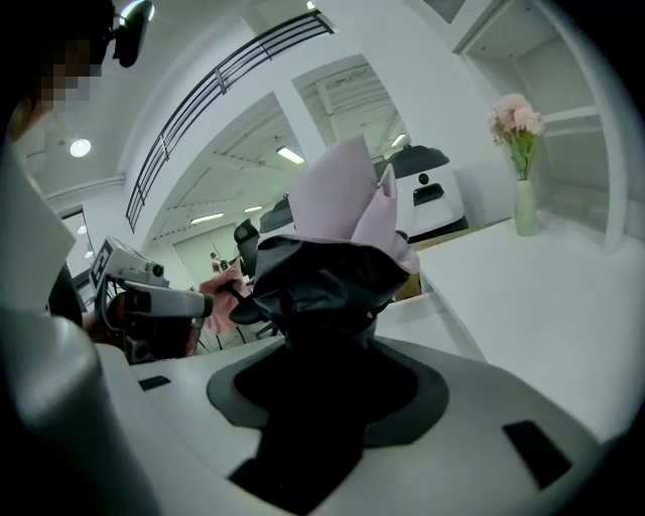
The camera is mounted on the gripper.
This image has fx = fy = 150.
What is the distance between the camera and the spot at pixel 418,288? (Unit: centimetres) Around 53.2 cm.
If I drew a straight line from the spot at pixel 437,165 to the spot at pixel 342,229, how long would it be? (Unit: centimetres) 89.6 cm
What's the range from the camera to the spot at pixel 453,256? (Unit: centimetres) I'd say 30.0 cm.
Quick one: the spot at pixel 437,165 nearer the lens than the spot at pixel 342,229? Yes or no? no
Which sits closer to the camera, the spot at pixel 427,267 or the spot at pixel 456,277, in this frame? I'd say the spot at pixel 456,277.
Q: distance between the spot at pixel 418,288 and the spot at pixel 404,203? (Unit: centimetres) Estimated: 42.6 cm.
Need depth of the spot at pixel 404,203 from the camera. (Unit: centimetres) Somewhere near 68.6 cm.
